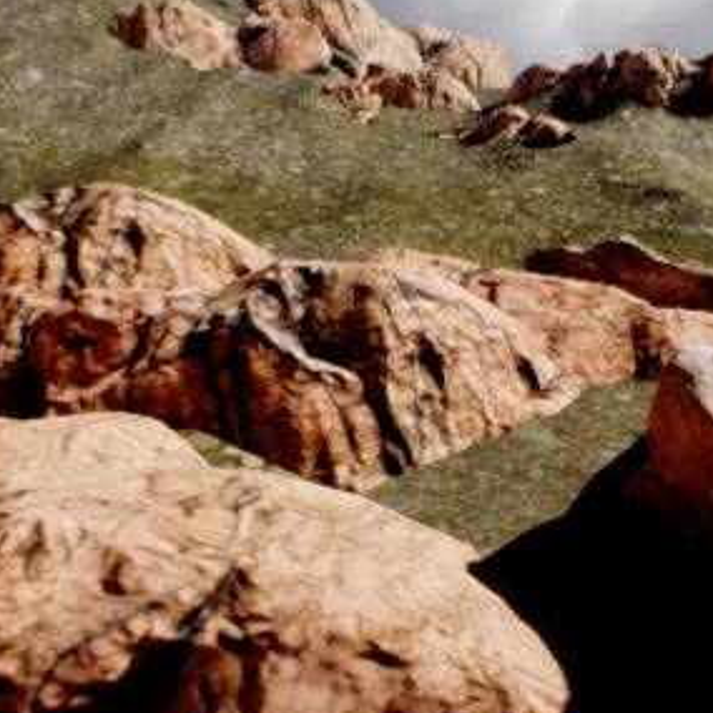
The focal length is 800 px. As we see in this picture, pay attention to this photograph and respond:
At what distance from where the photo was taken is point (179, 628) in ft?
55.1

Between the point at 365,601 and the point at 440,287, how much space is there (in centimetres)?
1598

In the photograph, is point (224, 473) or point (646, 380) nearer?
point (224, 473)

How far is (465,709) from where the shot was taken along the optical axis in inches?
586

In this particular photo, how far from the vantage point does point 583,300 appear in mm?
34784

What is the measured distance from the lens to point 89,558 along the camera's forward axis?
18.2 meters

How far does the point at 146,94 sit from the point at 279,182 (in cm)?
2489

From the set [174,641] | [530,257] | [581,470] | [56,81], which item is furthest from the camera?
[56,81]

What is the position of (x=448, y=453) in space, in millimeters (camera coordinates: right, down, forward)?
(3317, 3452, 27904)

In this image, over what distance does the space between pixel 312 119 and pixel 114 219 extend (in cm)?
4369

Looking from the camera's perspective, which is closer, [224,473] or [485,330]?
[224,473]

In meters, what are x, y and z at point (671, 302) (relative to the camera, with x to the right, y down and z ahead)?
(15.30, -2.58, 37.53)

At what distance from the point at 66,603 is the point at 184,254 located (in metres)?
23.7

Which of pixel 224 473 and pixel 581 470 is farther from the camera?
pixel 581 470

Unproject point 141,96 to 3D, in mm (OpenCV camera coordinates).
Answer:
(-19721, -24272, 82337)

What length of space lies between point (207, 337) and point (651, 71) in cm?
5820

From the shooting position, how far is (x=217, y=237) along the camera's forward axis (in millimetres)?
40113

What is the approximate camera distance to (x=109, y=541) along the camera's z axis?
18.5 metres

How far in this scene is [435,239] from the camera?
51110 mm

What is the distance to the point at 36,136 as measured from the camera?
72.7 meters

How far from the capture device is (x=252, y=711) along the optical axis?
1591cm

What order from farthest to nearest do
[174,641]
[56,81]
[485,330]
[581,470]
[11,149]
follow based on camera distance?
[56,81], [11,149], [485,330], [581,470], [174,641]

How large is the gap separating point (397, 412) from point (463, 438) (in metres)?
2.86
